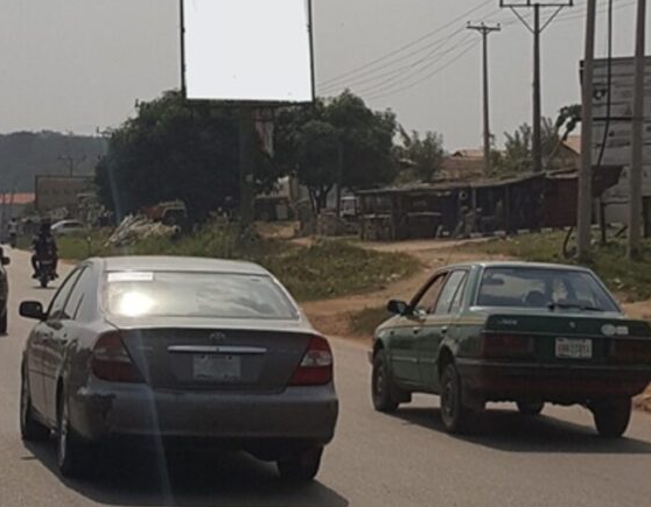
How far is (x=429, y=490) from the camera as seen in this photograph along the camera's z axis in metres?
12.2

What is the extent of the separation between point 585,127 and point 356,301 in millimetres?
6711

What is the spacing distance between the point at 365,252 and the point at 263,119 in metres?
18.7

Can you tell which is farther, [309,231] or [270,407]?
[309,231]

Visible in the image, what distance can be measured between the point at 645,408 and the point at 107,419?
31.6 ft

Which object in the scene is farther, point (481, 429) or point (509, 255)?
point (509, 255)

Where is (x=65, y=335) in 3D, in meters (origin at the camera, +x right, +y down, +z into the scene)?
(-1.90, 0.60, 12.76)

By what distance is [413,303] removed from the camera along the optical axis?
17791 millimetres

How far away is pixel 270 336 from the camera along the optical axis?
39.1 ft

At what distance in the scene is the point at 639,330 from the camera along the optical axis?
15.7m

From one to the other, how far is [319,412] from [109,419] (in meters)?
1.43

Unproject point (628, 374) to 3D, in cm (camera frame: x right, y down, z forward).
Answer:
(266, 107, 1551)

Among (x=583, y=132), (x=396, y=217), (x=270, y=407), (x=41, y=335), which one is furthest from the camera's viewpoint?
(x=396, y=217)

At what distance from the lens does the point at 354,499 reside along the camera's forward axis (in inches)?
463

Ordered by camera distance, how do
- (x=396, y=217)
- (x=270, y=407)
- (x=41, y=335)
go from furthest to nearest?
(x=396, y=217)
(x=41, y=335)
(x=270, y=407)

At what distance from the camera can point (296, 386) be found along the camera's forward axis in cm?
1195

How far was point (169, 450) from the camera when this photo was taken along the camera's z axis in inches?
473

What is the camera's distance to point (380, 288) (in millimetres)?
43102

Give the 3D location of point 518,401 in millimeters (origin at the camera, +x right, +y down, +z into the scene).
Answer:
(1729, 1328, 15791)

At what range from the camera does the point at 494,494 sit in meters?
12.0

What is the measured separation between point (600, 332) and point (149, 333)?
204 inches

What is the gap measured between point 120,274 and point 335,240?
4732 cm

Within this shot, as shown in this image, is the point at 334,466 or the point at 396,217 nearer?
the point at 334,466
